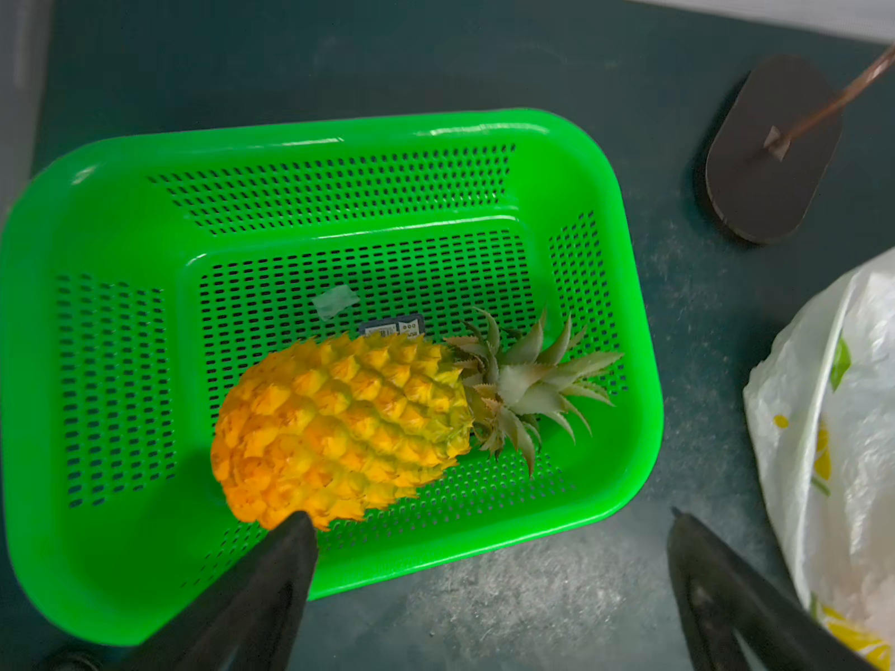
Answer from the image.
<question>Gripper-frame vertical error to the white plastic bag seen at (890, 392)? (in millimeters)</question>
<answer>down by 76 mm</answer>
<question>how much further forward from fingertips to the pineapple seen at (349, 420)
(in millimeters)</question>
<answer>101 mm</answer>
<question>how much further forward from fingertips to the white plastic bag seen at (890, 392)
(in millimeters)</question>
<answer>158 mm</answer>
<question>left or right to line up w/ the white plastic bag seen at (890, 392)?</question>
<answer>right</answer>
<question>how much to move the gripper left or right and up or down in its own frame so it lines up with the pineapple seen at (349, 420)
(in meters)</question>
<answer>left by 0.078 m and down by 0.051 m</answer>
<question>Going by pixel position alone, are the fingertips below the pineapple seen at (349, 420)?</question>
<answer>yes</answer>
